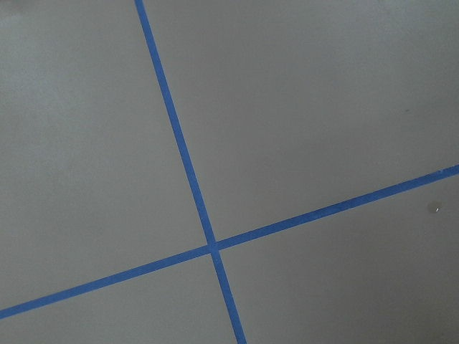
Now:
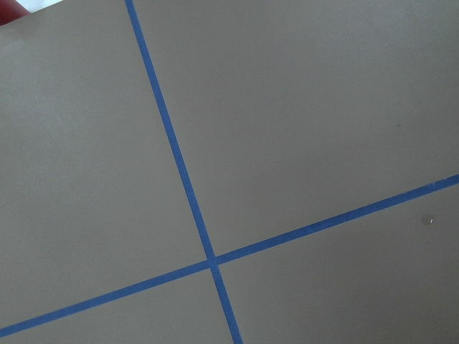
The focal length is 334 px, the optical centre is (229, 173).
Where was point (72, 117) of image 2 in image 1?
[71, 95]
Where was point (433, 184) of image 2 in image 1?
[441, 172]
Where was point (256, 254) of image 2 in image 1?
[258, 239]
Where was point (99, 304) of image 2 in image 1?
[96, 287]
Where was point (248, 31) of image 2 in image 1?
[255, 10]
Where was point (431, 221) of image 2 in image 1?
[437, 209]
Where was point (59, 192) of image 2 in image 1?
[56, 173]
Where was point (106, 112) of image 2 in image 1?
[106, 91]
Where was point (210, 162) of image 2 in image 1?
[213, 145]
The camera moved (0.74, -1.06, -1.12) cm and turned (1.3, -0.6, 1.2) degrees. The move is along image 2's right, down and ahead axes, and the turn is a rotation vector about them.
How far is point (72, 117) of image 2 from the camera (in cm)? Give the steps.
Same point in image 1: (71, 95)
Lens distortion: small
Without the rotation = (71, 95) rotated by (-1.3, 0.6, -1.2) degrees = (75, 107)
Shift in y = 107 - 117 = -10 px
Pixels from centre = 107 - 173 = -66 px
Depth = (focal length * move down - pixels from centre * move ahead) / shift = (334 * (-1.06) - (-66) * (-1.12)) / (-10) = (-354.04 - 73.92) / (-10) = -427.96 / (-10) = 42.8 cm
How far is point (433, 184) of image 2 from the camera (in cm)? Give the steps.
Same point in image 1: (441, 172)
Lens distortion: small
Without the rotation = (441, 172) rotated by (-1.3, 0.6, -1.2) degrees = (446, 175)
Shift in x = 446 - 433 = 13 px
Pixels from centre = 446 - 229 = 217 px
Depth = (focal length * move right - pixels from centre * move ahead) / shift = (334 * 0.74 - 217 * (-1.12)) / 13 = (247.16 - (-243.04)) / 13 = 490.2 / 13 = 37.7 cm
